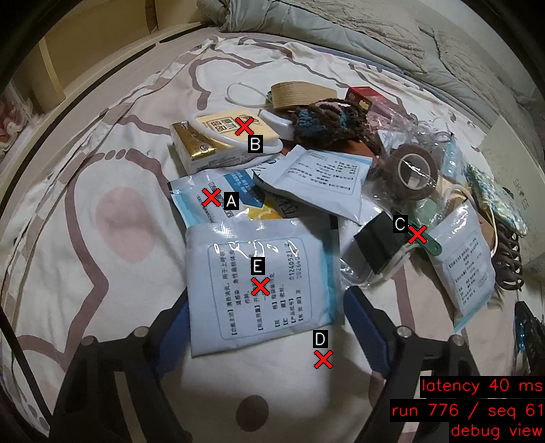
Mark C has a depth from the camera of 13 cm.
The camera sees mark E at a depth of 10 cm.
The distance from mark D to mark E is 6 cm.
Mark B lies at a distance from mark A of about 7 cm.
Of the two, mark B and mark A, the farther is mark B.
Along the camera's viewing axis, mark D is 10 cm out.
